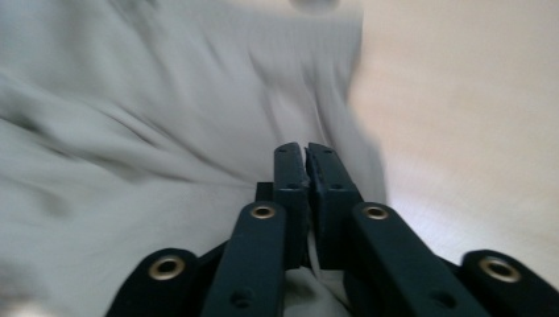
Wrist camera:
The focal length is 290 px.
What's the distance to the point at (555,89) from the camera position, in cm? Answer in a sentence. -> The distance from the camera to the point at (555,89) is 18.7 cm.
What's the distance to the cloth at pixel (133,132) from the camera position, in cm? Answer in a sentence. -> The distance from the camera to the cloth at pixel (133,132) is 18.5 cm.
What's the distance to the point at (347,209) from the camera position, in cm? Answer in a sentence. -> The distance from the camera to the point at (347,209) is 8.1 cm.
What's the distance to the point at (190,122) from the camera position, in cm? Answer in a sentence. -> The distance from the camera to the point at (190,122) is 18.3 cm.
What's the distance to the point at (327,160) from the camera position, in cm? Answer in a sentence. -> The distance from the camera to the point at (327,160) is 10.1 cm.
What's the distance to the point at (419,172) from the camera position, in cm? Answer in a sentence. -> The distance from the camera to the point at (419,172) is 16.3 cm.
